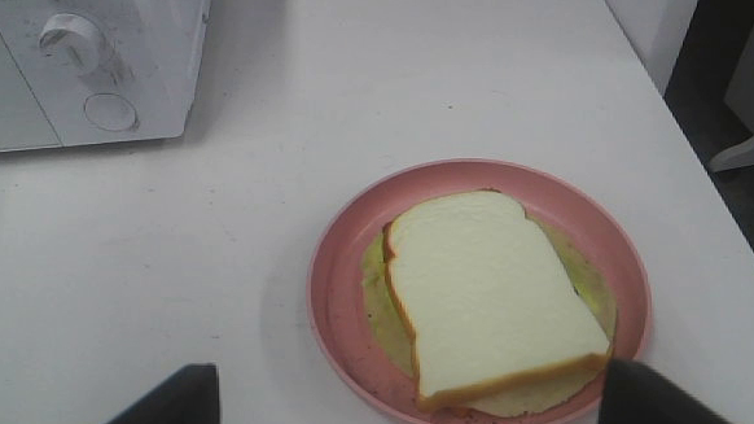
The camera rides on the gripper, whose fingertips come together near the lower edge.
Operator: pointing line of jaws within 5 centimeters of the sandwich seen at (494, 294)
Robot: no
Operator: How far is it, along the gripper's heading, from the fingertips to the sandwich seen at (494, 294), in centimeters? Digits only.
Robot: 23
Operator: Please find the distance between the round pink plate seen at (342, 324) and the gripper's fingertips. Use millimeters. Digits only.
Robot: 291
